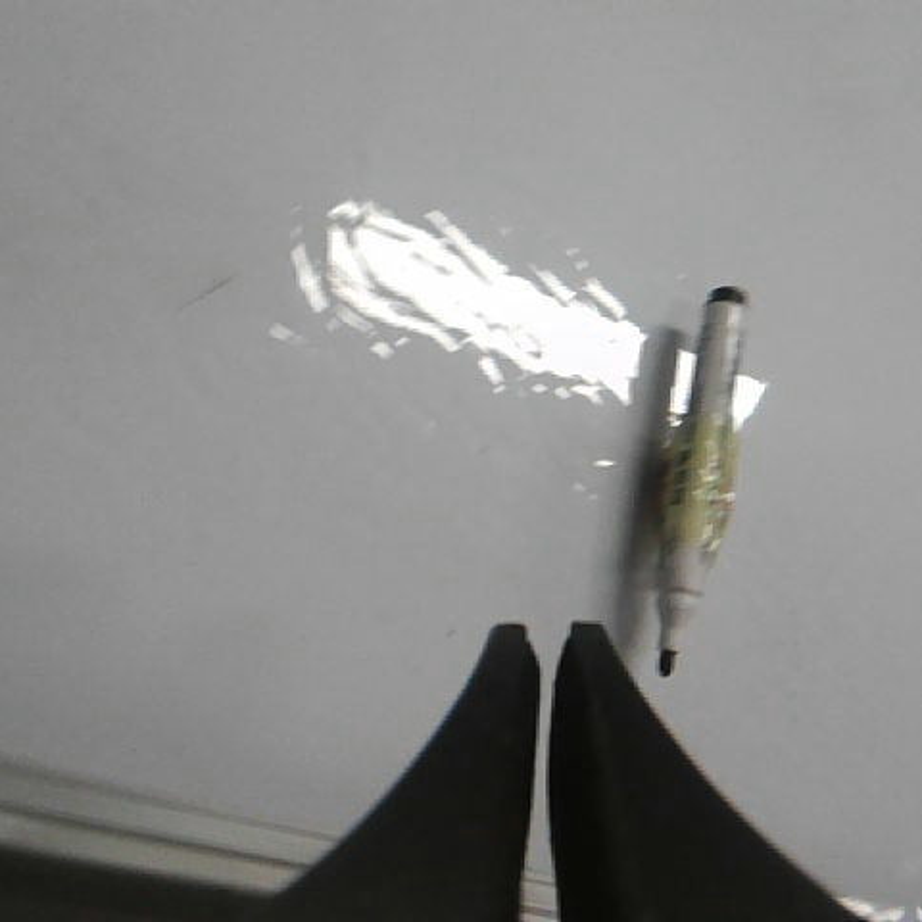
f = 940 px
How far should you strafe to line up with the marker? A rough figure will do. right 2 in
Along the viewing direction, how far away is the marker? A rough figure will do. about 12 in
